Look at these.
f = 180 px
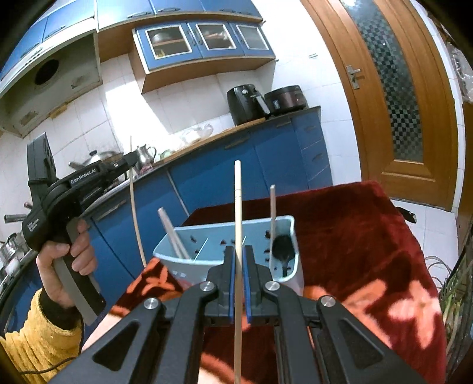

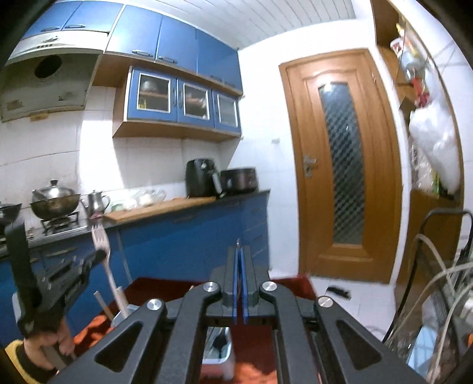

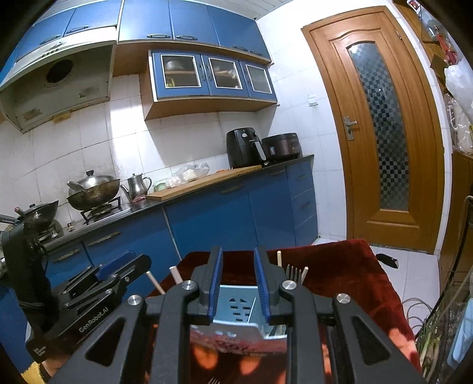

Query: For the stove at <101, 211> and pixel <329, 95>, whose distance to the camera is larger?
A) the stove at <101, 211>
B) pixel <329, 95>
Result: B)
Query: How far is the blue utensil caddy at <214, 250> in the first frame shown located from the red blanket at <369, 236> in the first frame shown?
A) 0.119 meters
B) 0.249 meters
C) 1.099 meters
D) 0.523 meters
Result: B)
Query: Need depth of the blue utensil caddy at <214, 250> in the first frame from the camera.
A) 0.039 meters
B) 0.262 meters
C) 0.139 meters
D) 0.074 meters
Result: B)
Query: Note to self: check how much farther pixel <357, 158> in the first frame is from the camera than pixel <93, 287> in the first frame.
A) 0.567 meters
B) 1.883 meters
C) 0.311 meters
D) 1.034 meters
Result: D)
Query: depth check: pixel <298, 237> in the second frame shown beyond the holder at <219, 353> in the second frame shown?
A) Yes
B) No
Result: A)
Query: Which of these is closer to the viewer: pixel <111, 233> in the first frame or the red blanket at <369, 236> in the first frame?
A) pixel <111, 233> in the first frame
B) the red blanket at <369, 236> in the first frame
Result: B)
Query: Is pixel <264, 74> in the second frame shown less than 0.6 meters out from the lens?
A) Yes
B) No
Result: B)
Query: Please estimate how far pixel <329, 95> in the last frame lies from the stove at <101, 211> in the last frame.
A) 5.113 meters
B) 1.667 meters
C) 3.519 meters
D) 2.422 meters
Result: B)
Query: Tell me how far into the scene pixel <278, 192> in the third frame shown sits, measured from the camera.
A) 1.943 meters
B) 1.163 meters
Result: B)
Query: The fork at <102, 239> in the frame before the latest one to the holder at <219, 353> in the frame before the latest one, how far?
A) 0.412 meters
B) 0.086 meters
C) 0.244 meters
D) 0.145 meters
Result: C)
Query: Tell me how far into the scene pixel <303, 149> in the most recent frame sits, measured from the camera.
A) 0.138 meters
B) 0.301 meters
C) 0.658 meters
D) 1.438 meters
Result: D)
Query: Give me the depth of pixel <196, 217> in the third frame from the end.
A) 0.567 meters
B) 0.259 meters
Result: A)
